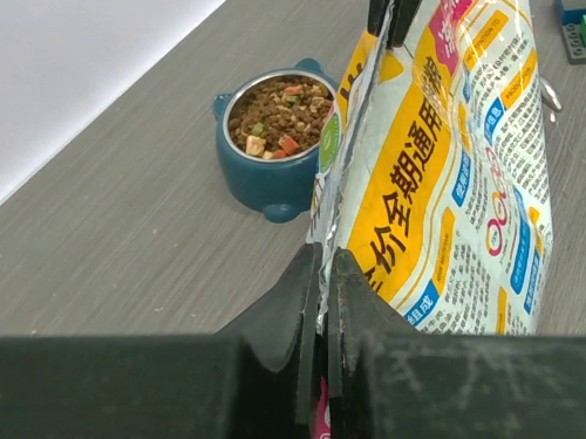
camera to the spot at pixel (x=291, y=244) longer than camera to the spot at pixel (x=286, y=18)? Write 1 for yes and 0 for no.
0
Could you estimate how far the spot at pixel (x=407, y=121) is from the camera (cm)? Tell me briefly.
Close to 19.2 cm.
Is the spot at pixel (x=334, y=299) nearer the camera than the spot at pixel (x=461, y=345), or is it the reverse? Answer in a sentence.
That's the spot at pixel (x=461, y=345).
Which is more close to camera, the spot at pixel (x=438, y=417) or the spot at pixel (x=114, y=13)? Answer in a sentence.
The nearer one is the spot at pixel (x=438, y=417).
What's the length of the vector from the spot at pixel (x=114, y=13) to the spot at pixel (x=286, y=18) (cm)? Answer in a sentence.
I'd say 24.4 cm.
